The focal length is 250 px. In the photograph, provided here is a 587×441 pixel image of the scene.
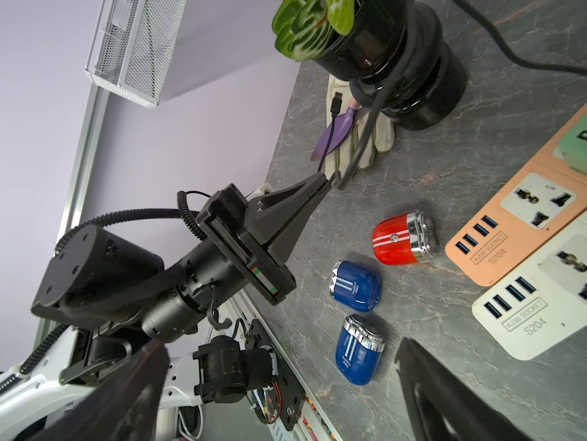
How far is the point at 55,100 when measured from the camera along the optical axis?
1.409 feet

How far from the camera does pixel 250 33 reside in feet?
1.875

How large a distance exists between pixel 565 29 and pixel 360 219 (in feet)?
0.878

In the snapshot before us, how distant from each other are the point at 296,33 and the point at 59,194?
575 millimetres

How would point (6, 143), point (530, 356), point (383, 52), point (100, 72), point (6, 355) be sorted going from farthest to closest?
1. point (6, 355)
2. point (6, 143)
3. point (100, 72)
4. point (383, 52)
5. point (530, 356)

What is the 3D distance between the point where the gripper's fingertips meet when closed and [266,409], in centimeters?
45.2

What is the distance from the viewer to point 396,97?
0.273 meters

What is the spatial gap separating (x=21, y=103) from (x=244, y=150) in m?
0.428

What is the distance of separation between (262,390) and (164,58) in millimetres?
606

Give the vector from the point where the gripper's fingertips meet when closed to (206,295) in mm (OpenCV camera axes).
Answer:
(-65, 8, 99)

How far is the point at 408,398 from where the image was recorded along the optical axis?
3.47 inches

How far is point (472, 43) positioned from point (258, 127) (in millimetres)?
459

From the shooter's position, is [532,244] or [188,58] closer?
[532,244]

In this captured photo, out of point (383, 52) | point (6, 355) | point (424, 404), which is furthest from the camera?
point (6, 355)

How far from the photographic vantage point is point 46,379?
0.217 m

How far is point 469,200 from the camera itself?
278 mm

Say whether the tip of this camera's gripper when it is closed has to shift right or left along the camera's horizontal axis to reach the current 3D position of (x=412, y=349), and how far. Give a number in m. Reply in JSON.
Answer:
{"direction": "right", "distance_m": 0.046}

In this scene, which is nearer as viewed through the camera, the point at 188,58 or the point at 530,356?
the point at 530,356

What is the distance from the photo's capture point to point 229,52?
0.561 metres

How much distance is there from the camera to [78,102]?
1.466 feet

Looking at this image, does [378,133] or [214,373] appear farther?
[214,373]

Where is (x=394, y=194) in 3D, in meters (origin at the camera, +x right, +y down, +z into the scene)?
(0.138, -0.034, 0.349)

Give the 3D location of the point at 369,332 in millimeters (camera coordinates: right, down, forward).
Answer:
(92, 128, 313)

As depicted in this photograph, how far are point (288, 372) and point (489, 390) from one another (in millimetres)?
299

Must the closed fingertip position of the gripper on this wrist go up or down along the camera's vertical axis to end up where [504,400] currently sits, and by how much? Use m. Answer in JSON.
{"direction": "down", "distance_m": 0.099}

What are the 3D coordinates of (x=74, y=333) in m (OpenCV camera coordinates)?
(-0.193, 0.092, 0.207)

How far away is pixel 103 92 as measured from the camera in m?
0.455
